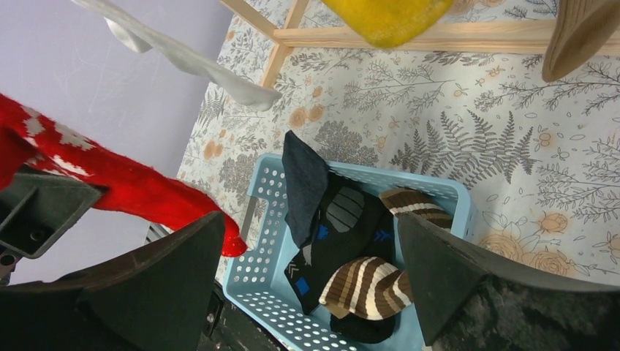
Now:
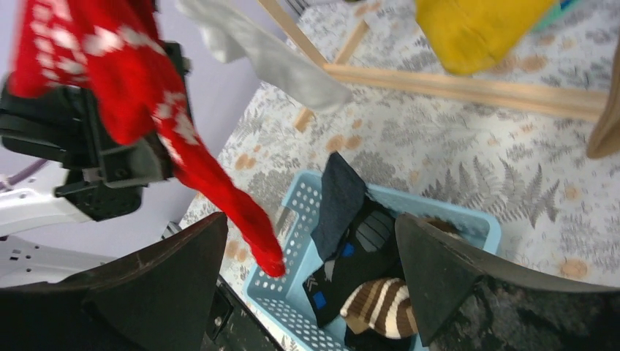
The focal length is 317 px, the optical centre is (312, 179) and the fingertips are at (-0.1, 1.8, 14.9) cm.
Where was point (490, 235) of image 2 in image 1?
[460, 205]
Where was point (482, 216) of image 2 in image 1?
[450, 184]
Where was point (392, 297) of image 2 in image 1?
[369, 279]
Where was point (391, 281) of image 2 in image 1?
[367, 261]
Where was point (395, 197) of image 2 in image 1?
[360, 172]
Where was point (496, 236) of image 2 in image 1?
[465, 206]
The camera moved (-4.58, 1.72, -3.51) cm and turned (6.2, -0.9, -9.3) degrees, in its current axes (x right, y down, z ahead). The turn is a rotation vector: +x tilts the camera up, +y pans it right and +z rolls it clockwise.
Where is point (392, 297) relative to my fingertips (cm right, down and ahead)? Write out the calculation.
Same point in image 1: (369, 279)
Lens distortion: small
With the camera's turn undone = (369, 279) rotated by (-6.2, 0.9, 9.3) degrees = (356, 327)
Shift in x = 356 - 392 = -36 px
Pixels from centre = 356 - 312 = 44 px
Depth = (focal length × move right - pixels from centre × move ahead) / shift = (317 × (-4.58) - 44 × (-3.51)) / (-36) = (-1451.86 - (-154.44)) / (-36) = -1297.42 / (-36) = 36.0 cm
Right of the camera ≈ 9.1 cm
Down from the camera ≈ 13.6 cm
Offset = (right, down, depth) - fingertips = (9.1, 13.6, 36.0) - (-0.1, 1.8, 14.9) = (9.2, 11.8, 21.1) cm
If I closed now, would that point be between the fingertips? no
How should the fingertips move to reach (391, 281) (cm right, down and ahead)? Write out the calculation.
Same point in image 1: (367, 261)
Lens distortion: small
With the camera's turn undone = (367, 261) rotated by (-6.2, 0.9, 9.3) degrees = (357, 308)
Shift in x = 357 - 391 = -34 px
Pixels from centre = 357 - 312 = 45 px
Depth = (focal length × move right - pixels from centre × move ahead) / shift = (317 × (-4.58) - 45 × (-3.51)) / (-34) = (-1451.86 - (-157.95)) / (-34) = -1293.91 / (-34) = 38.1 cm
Right of the camera = (x - centre x) × depth / focal length = (391 - 312) × 38.1 / 317 = 9.5 cm
Down from the camera = (y - centre y) × depth / focal length = (281 - 179) × 38.1 / 317 = 12.3 cm
Offset = (right, down, depth) - fingertips = (9.5, 12.3, 38.1) - (-0.1, 1.8, 14.9) = (9.6, 10.5, 23.2) cm
If I closed now, would that point be between the fingertips? no
